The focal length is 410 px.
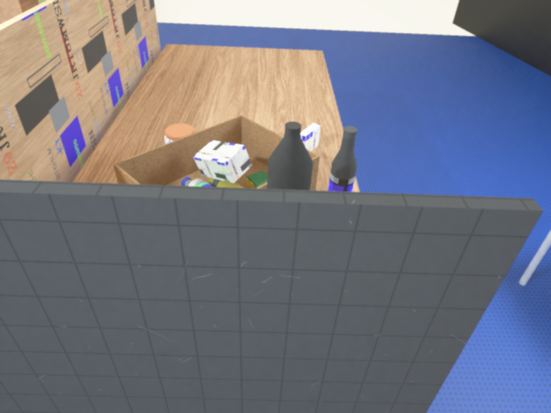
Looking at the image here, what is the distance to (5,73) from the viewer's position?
86.6 centimetres

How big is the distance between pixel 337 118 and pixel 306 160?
0.756 metres

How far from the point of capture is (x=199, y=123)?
1392 mm

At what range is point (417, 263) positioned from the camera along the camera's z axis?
43.5cm

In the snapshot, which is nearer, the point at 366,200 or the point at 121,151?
the point at 366,200

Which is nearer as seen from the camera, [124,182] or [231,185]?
[124,182]

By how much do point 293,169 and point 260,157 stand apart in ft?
1.515

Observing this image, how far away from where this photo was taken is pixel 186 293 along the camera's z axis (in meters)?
0.467

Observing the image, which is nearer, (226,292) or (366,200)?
(366,200)

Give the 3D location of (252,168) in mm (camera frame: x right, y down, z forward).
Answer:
(-67, -109, 1180)

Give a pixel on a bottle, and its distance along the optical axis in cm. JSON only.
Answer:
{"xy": [344, 163], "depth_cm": 93.8}

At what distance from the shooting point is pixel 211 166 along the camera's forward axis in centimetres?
100.7

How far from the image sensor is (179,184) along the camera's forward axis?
1108 mm

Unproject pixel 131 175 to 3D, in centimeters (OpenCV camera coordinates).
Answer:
(-35.5, -7.7, 100.9)

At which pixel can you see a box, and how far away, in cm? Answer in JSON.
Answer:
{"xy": [310, 136], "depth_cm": 123.4}

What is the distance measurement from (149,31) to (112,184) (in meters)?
1.720

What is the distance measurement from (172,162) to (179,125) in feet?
0.399

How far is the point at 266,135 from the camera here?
114.0 cm

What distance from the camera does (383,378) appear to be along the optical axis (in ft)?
1.908
